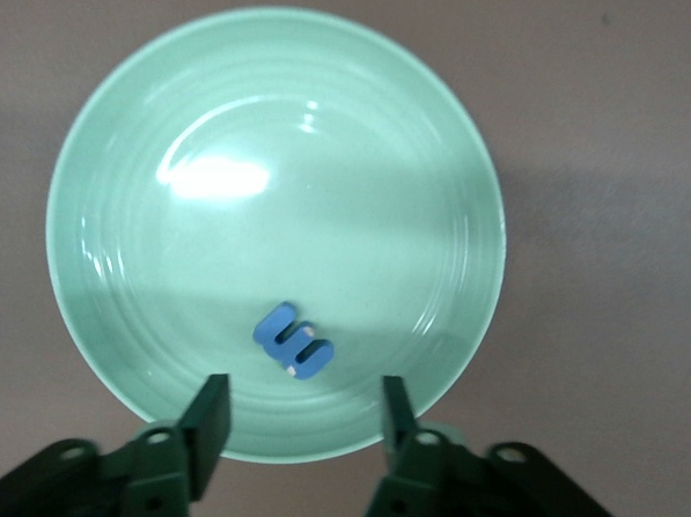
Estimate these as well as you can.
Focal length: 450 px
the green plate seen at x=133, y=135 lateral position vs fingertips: 7.9cm left
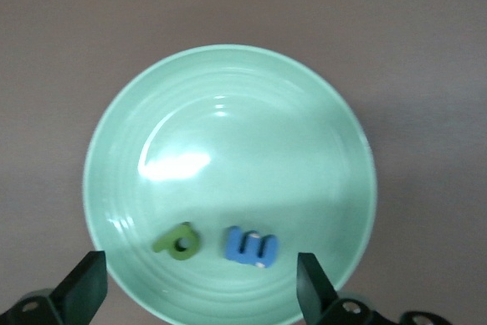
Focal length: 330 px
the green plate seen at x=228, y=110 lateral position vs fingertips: 1.5cm right
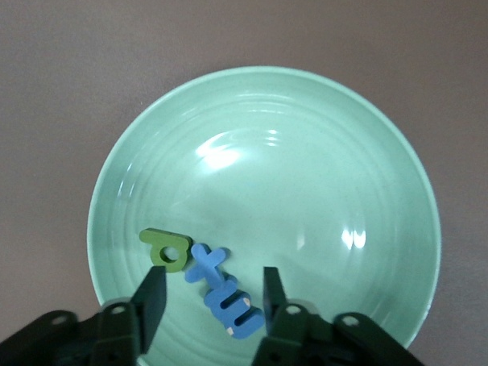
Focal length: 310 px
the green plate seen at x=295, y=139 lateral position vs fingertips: 4.9cm right
